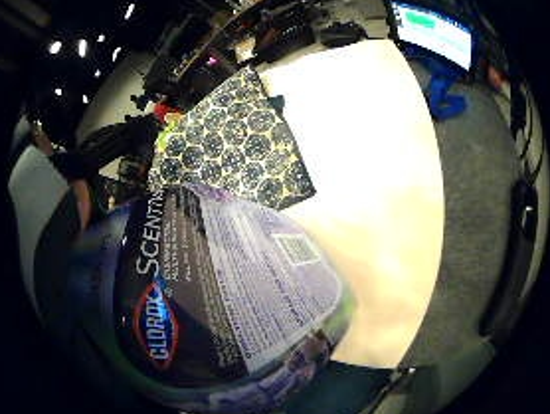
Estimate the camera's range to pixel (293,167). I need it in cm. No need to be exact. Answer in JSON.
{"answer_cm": 17}
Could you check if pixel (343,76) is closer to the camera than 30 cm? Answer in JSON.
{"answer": true}
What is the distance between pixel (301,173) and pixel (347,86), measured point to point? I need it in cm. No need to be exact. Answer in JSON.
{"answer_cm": 13}
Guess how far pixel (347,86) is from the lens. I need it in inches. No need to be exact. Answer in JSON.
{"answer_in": 5}
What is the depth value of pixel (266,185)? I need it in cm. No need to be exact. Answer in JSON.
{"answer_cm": 19}
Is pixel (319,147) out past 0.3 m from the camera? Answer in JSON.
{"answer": false}
